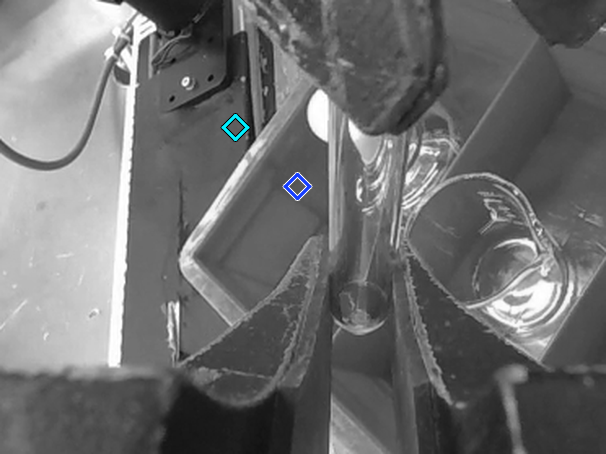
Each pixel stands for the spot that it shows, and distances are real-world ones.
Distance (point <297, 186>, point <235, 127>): 0.142m
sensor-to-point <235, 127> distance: 0.467m
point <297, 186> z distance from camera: 0.343m
